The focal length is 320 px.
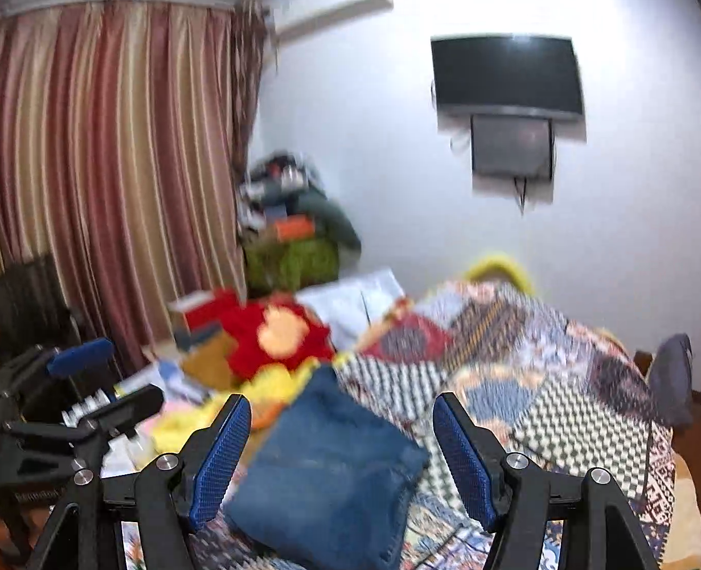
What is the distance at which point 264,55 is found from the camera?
1.936m

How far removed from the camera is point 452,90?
1.323 metres

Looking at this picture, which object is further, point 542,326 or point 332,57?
point 332,57

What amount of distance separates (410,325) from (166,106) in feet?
6.150

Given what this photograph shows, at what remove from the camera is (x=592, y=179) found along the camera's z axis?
3.659 feet

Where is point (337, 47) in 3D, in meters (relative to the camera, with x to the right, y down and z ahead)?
(-0.068, -1.561, 1.632)

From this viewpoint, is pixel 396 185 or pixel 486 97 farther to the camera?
pixel 396 185

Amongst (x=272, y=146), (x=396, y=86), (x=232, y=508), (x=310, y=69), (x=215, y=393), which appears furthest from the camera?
(x=272, y=146)

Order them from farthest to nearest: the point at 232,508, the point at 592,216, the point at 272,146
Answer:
the point at 272,146, the point at 592,216, the point at 232,508

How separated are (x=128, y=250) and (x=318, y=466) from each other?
1.596 meters

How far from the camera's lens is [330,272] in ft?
6.606

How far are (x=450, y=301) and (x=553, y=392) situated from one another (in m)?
0.432

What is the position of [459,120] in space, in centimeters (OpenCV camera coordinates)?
(56.5, -86.8, 141.7)

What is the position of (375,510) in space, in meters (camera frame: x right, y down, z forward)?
(0.028, 0.235, 0.269)

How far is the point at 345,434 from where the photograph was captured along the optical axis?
0.424 m

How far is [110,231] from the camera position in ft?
4.372

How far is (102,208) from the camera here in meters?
1.286

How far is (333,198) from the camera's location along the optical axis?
201.5 cm

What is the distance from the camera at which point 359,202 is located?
6.317 feet

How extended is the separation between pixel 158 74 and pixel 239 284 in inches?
59.62

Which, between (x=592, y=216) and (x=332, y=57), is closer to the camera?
(x=592, y=216)

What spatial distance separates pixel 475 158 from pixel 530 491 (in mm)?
1591

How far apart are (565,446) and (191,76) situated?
7.915 ft
